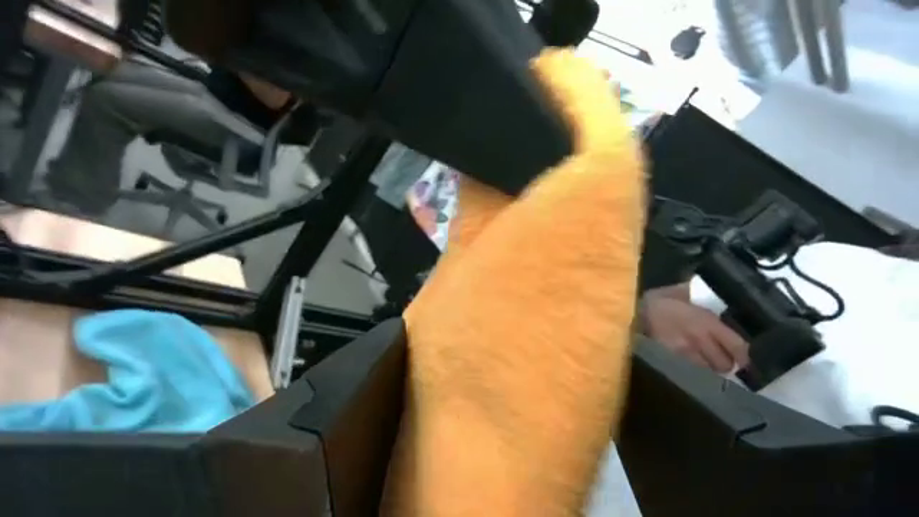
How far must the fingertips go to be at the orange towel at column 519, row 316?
Approx. 3.6 cm
